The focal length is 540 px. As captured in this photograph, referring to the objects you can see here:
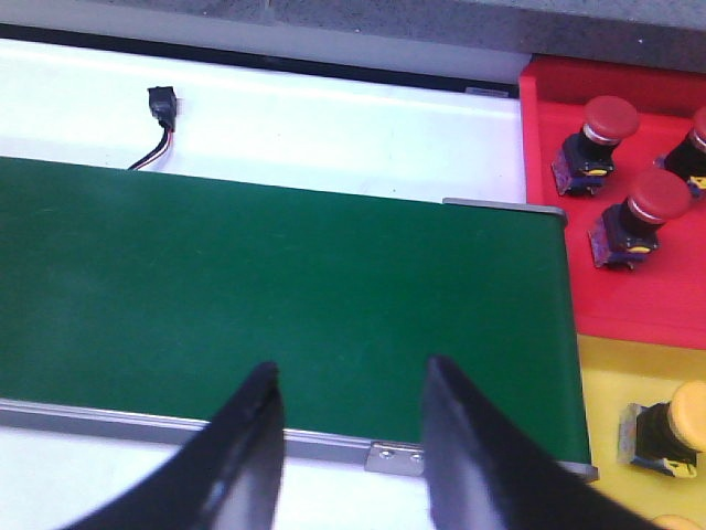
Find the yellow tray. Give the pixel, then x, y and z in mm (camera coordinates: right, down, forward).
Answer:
(618, 387), at (175, 88, 357)

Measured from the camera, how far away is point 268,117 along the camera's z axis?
46.2cm

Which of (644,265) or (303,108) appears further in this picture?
(303,108)

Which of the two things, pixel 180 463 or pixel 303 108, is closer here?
pixel 180 463

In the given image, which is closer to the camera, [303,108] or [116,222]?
[116,222]

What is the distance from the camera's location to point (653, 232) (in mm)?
361

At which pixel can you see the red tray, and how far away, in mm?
(640, 299), 387 mm

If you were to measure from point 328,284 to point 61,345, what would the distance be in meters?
0.14

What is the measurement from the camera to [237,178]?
430mm

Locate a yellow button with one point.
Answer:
(677, 430)

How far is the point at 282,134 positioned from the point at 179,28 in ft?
0.44

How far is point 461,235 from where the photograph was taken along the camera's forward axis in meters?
0.33

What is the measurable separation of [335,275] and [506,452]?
240 millimetres

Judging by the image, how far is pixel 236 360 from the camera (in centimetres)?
28.7

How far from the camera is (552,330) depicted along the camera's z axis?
303 mm

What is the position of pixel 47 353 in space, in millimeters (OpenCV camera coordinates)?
(-156, 52, 284)

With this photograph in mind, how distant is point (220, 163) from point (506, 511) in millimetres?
405

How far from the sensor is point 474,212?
1.111ft

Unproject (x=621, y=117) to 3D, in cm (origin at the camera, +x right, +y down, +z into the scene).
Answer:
(18.5, -9.1, 37.2)

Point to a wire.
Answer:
[161, 107]

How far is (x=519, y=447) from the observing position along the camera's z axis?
3.07 inches
